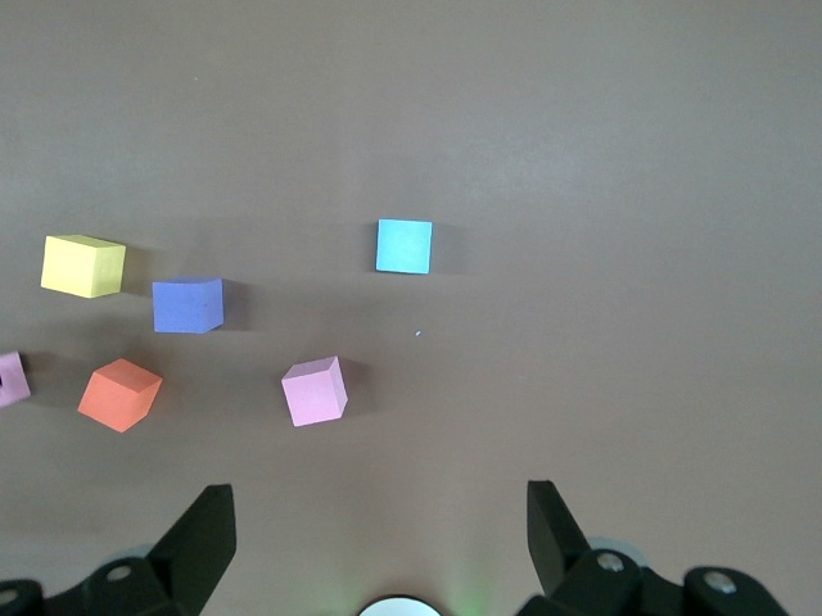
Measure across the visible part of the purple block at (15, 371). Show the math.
Actual span: about 6.7 cm
Edges: (15, 352), (15, 402)
Apparent span = 402 - 352 = 50 px
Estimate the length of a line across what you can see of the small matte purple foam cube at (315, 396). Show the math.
Actual span: about 7.7 cm
Edges: (308, 362), (321, 421)
Apparent span = sqrt((321 - 308)^2 + (421 - 362)^2) = 60 px
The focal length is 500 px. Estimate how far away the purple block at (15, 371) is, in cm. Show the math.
Depth = focal length * actual span / apparent span = 500 * 6.7 / 50 = 67.0 cm
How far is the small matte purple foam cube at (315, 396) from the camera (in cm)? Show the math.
Depth = focal length * actual span / apparent span = 500 * 7.7 / 60 = 64.2 cm
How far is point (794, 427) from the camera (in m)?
0.65
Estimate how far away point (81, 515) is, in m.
0.71
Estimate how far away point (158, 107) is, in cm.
60.3
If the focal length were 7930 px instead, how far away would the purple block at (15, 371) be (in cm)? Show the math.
Depth = focal length * actual span / apparent span = 7930 * 6.7 / 50 = 1062.6 cm
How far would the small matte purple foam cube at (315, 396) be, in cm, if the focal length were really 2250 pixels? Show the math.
Depth = focal length * actual span / apparent span = 2250 * 7.7 / 60 = 288.8 cm
